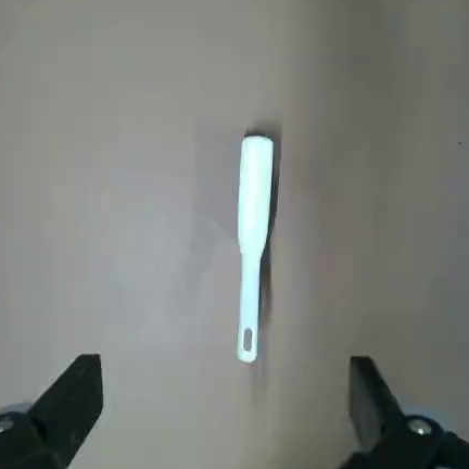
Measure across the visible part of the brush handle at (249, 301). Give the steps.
Actual size ~ 12.6 cm
Endpoints: (246, 362), (252, 260)
Size in pixels = sqrt((252 - 246)**2 + (362 - 260)**2) = 102 px
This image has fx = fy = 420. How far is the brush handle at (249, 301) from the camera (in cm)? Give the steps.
Distance = focal length * actual size / size in pixels = 420 * 12.6 / 102 = 51.9 cm
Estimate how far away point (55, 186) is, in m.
0.570
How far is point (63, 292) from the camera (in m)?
0.594
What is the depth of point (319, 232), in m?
0.578
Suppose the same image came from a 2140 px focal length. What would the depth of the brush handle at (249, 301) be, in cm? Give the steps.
Distance = focal length * actual size / size in pixels = 2140 * 12.6 / 102 = 264.4 cm
